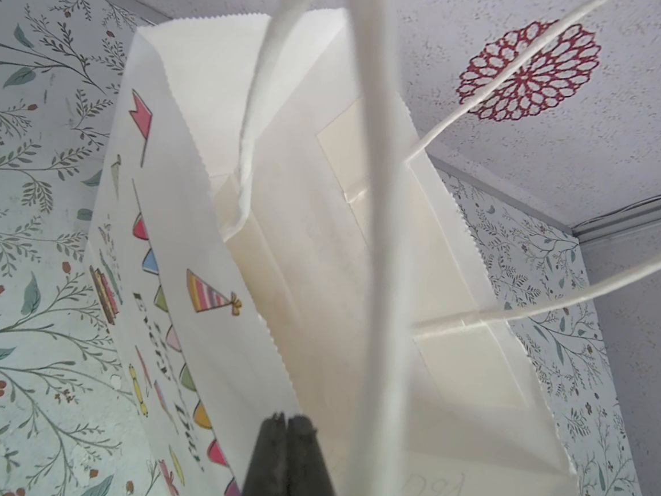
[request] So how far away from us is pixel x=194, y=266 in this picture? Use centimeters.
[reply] That's 12.7cm.
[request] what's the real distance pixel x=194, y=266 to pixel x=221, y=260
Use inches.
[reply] That's roughly 0.7in.
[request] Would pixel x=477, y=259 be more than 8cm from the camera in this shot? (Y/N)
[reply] Y.
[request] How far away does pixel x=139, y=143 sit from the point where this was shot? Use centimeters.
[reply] 13.9cm from the camera.
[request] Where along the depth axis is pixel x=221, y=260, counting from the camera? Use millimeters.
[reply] Roughly 115mm from the viewpoint.
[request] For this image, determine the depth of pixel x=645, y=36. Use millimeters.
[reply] It's roughly 504mm from the lens.
